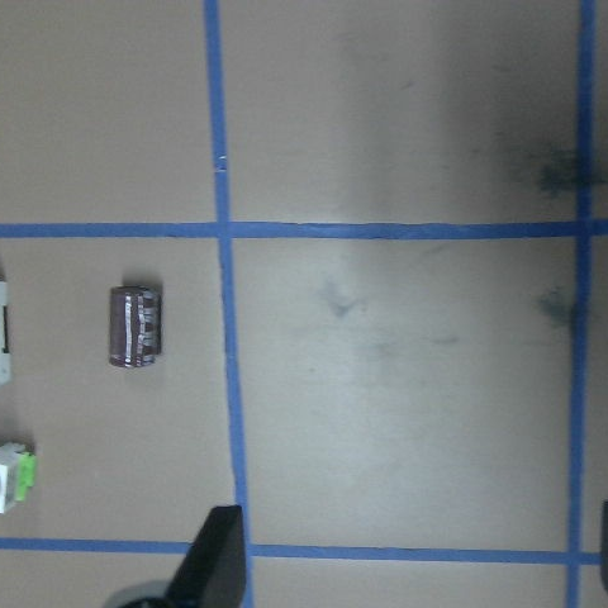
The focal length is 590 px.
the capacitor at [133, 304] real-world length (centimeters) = 5
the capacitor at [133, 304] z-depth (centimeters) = 39
